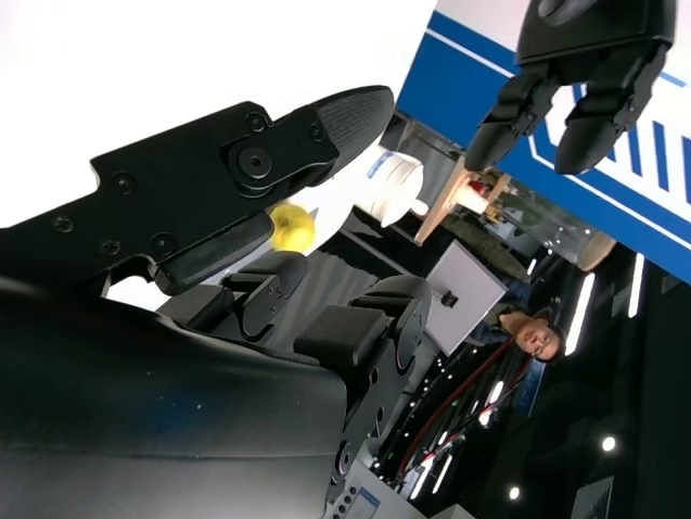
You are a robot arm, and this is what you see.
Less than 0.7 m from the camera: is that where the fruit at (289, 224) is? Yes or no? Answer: Yes.
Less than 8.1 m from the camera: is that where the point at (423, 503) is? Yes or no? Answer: Yes.
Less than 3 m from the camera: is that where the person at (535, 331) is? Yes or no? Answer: Yes.
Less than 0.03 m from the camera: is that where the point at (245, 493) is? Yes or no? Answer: No.
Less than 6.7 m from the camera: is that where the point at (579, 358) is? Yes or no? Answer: Yes.
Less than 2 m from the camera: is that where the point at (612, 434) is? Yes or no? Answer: No.
